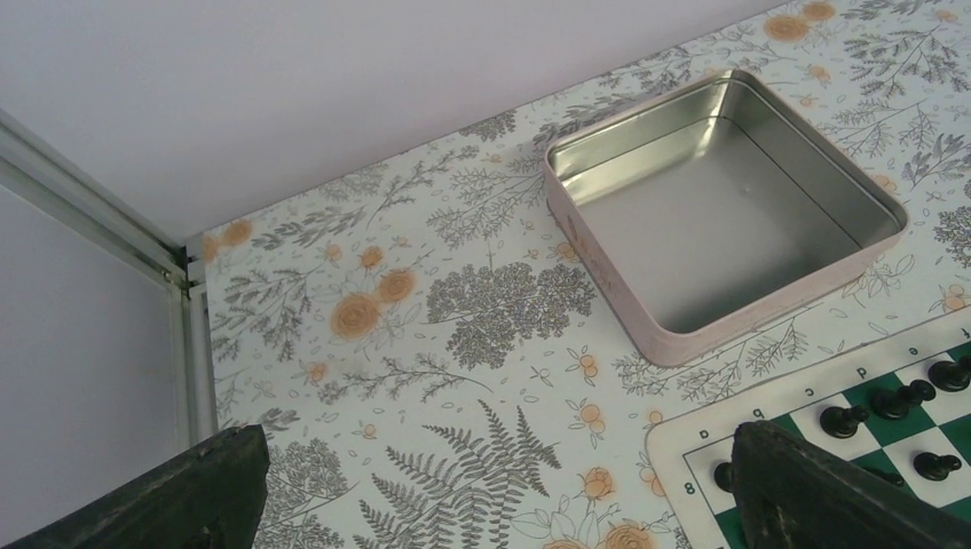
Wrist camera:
Input: I need to line up with the tray near (723, 217). How far sideways?
[1] 0.182 m right [2] 0.182 m left
Output: [1]
Input: How much further along its pointing direction must the tool tip go to reach the level of the board near (689, 443)?
[1] 0.246 m [2] 0.170 m [3] 0.355 m [4] 0.118 m
Output: [2]
Input: In which direction and by how much should the end effector translate sideways to align with the board near (689, 443)?
[1] 0.126 m right [2] 0.126 m left
Output: [1]
Input: What distance along the pointing axis separates the jaws from the tray near (723, 217)?
[1] 0.064 m [2] 0.306 m [3] 0.029 m [4] 0.140 m
Output: [2]
